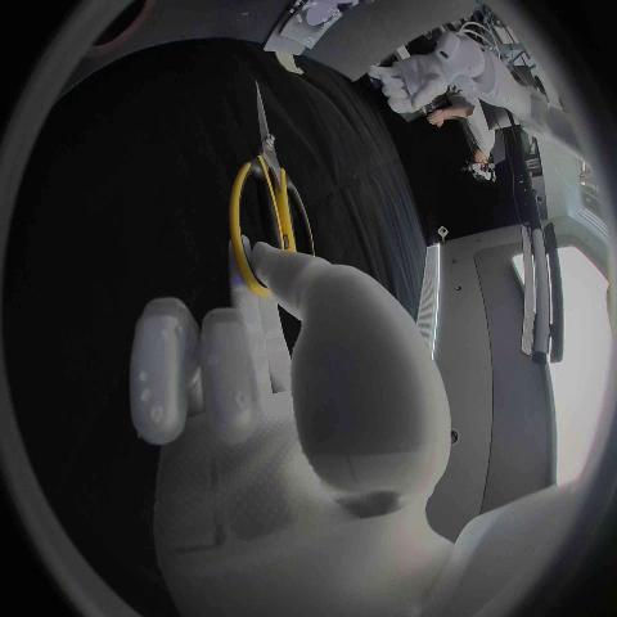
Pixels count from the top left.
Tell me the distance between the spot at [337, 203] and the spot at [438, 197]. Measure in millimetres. 2402 mm
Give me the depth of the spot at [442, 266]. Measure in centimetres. 190.1 cm
